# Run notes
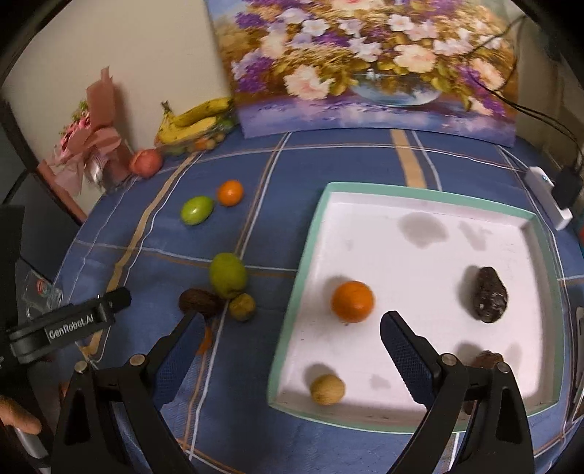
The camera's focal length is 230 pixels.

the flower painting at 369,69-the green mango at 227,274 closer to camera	The green mango.
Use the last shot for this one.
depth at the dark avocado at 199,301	204mm.
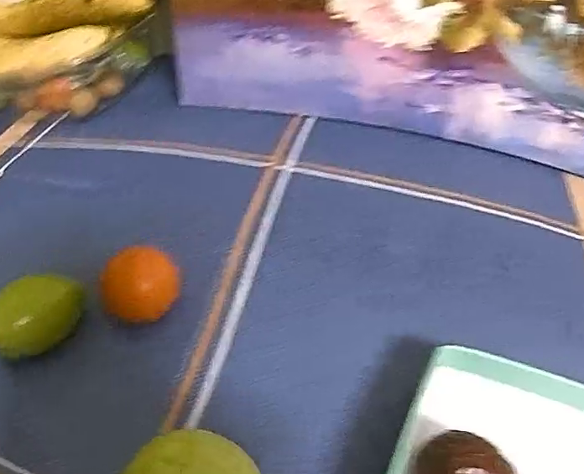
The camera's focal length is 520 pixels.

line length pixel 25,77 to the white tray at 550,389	408mm.
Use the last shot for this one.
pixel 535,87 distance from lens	322mm.
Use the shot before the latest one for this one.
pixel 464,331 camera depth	148mm.
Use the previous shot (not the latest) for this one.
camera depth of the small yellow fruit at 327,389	139mm.
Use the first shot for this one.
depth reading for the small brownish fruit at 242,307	198mm.
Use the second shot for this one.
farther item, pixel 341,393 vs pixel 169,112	Pixel 169,112.
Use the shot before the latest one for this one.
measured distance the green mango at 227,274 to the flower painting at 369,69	388mm.
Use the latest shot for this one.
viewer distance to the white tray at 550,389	194mm.
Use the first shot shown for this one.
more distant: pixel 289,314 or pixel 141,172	Pixel 141,172.
